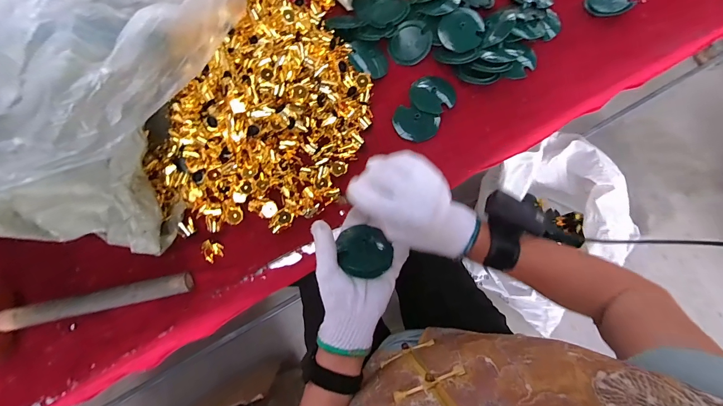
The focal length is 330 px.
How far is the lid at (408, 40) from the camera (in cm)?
56.6
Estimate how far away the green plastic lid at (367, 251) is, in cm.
44.2
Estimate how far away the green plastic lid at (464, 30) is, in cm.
57.9
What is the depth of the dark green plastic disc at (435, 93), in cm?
54.8
